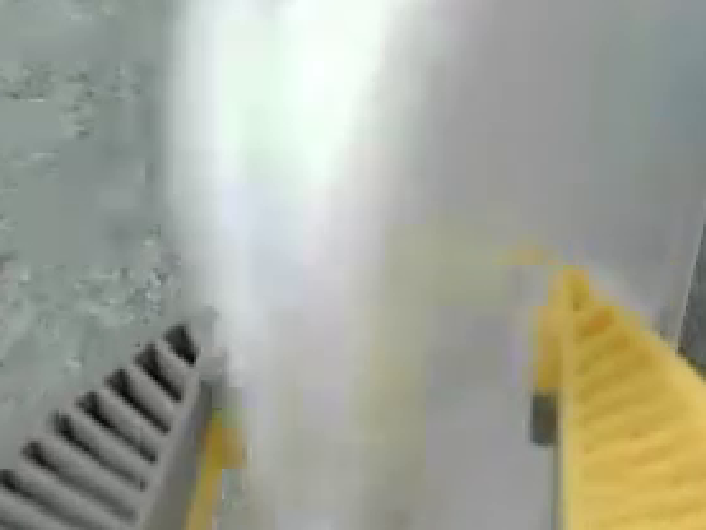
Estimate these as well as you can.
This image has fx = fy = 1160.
Which one's further back, pixel (59, 332) or pixel (75, 510)?
=> Pixel (59, 332)
Find the distance between pixel (197, 368) and the camera. (in cm)
=> Approx. 11.6 cm
Range to pixel (93, 286) in cm?
=> Approx. 27.6 cm
Report the depth value at pixel (704, 337). (in cm)
=> Approx. 28.9 cm
